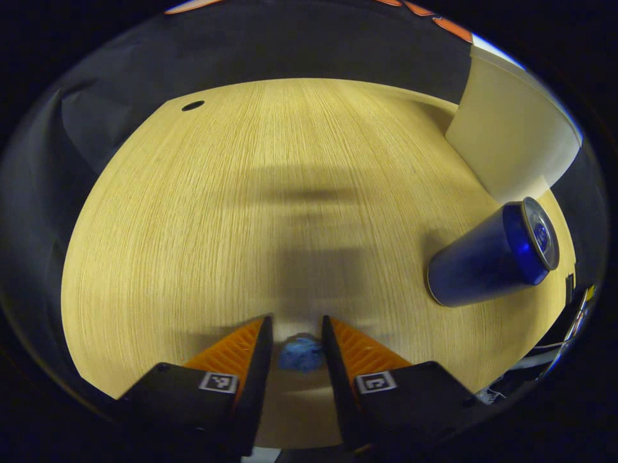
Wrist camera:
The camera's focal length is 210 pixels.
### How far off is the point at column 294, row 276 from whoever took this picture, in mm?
174 millimetres

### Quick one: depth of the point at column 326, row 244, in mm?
190 millimetres

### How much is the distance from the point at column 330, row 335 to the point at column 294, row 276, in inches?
2.8 inches

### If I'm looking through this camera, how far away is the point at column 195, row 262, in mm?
176 millimetres

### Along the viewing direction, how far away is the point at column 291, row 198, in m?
0.216 metres

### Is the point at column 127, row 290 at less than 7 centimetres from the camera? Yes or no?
No

